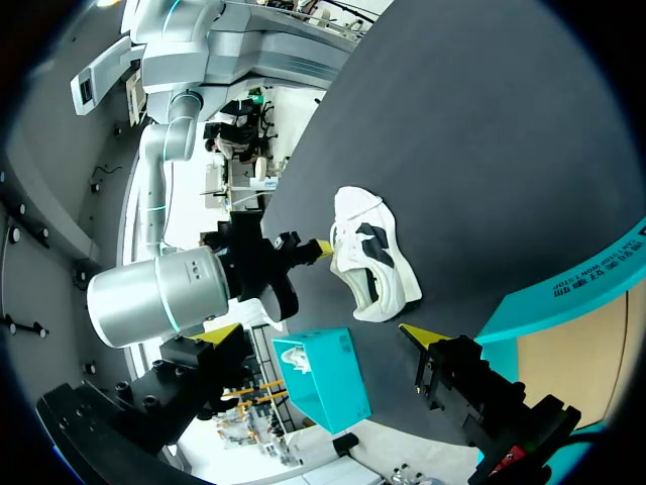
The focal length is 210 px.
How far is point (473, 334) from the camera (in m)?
0.254
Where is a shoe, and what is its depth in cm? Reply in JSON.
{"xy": [368, 262], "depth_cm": 34.7}
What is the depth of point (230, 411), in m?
2.286
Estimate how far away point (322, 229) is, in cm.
63.6
